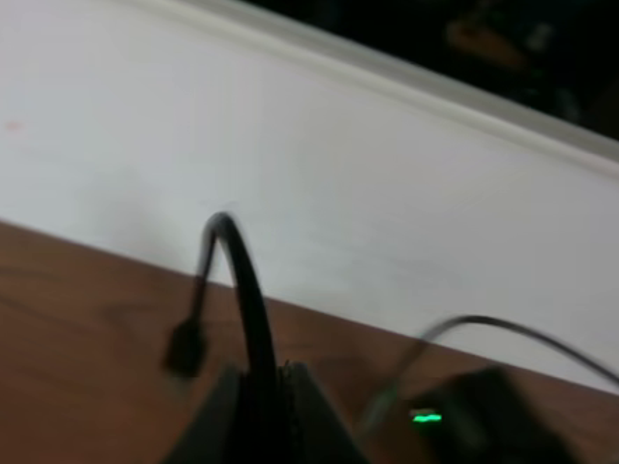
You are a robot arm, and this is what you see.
[request] Which is at a greater distance from the camera, the spot at column 24, row 453 or the spot at column 90, row 116?
[reply] the spot at column 90, row 116
